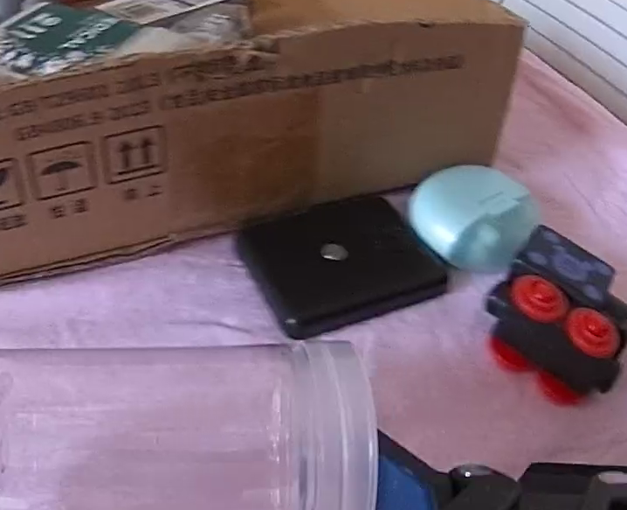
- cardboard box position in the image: (168, 147)
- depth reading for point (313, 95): 0.220 m
